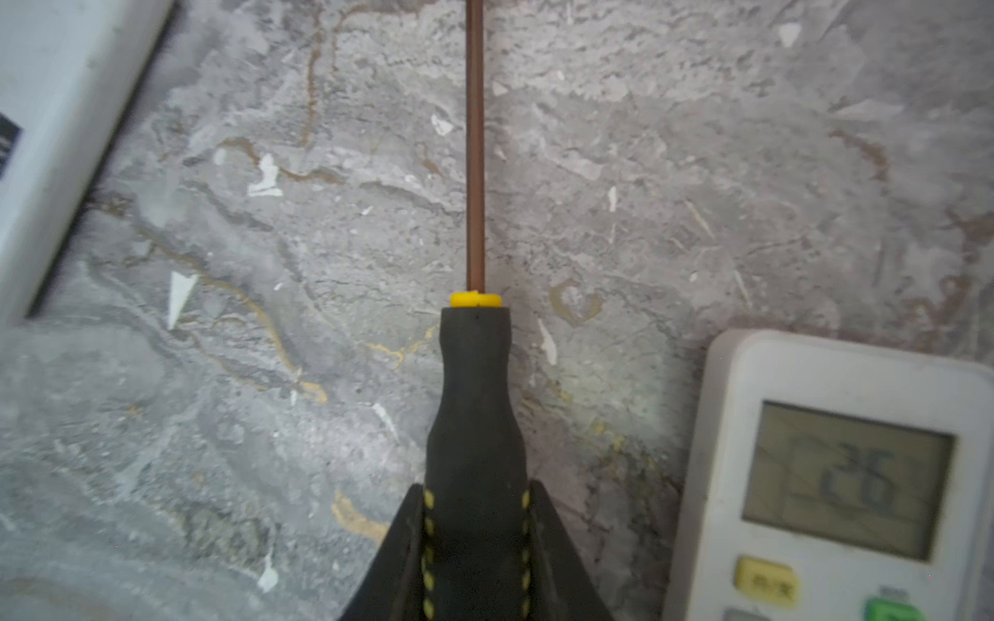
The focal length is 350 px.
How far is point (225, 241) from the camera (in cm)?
11.7
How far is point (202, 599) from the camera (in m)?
0.12
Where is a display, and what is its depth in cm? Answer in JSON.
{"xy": [847, 479], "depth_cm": 7.7}
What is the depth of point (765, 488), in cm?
7.9
